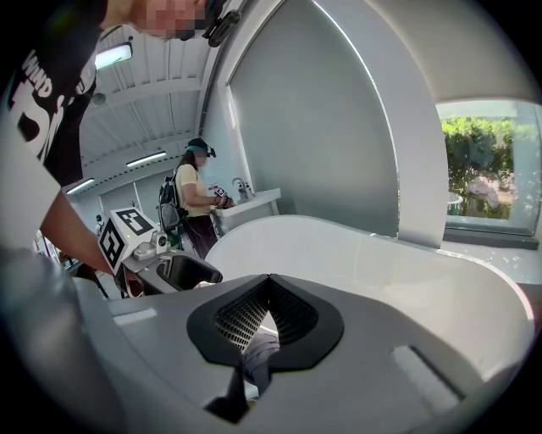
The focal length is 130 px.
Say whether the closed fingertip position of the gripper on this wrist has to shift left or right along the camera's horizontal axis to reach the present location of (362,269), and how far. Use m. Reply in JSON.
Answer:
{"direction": "right", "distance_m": 0.479}

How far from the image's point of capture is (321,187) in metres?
0.891

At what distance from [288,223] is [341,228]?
32.7 centimetres

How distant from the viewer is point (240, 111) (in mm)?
1378

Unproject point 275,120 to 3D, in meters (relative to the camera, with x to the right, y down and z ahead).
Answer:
(0.034, -0.818, 1.000)

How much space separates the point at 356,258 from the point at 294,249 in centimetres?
35.6

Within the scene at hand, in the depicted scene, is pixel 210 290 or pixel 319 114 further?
pixel 319 114

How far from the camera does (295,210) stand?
3.897 feet

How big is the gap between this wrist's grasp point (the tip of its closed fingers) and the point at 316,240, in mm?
692

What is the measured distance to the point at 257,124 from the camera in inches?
47.45

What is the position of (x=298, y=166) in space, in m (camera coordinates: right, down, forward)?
(0.217, -0.372, 0.994)

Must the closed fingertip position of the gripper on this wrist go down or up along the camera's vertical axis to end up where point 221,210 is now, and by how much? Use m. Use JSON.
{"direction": "up", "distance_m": 0.064}

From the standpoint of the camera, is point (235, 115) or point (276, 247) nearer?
point (276, 247)

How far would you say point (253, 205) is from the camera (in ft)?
3.057

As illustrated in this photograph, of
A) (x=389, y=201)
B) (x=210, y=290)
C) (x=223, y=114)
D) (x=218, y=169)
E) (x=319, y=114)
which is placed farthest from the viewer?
(x=218, y=169)

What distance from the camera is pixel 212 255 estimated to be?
540 mm

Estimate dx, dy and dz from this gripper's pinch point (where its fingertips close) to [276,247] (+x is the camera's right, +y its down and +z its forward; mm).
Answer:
(36, 165, 655)

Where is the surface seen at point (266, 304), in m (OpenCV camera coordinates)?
(-0.005, 0.079, 0.095)

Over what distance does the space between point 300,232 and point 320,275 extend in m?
0.301

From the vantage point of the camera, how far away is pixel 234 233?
70.2cm

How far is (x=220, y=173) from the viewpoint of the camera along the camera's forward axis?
7.428 feet

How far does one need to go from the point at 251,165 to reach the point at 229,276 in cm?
136.9

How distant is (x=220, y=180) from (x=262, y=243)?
6.858ft

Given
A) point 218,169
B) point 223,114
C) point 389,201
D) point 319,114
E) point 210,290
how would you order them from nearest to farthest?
point 210,290
point 389,201
point 319,114
point 223,114
point 218,169

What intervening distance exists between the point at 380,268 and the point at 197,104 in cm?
347.7

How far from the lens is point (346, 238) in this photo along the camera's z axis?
0.610 m

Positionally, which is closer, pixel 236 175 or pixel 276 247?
pixel 276 247
